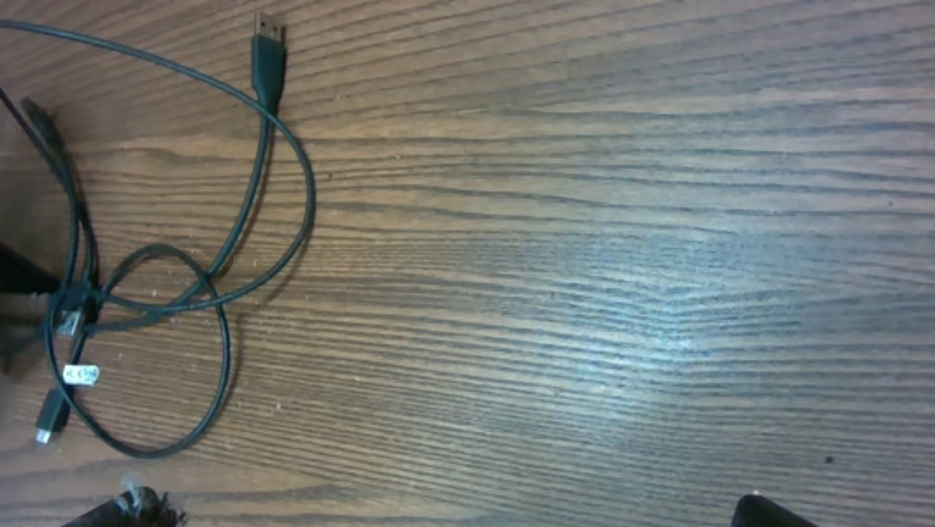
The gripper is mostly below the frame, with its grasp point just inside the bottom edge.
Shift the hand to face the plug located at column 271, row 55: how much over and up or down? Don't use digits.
left by ninety-two millimetres, up by seventy-one millimetres
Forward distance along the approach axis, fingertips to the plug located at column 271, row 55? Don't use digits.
two hundred twenty-eight millimetres
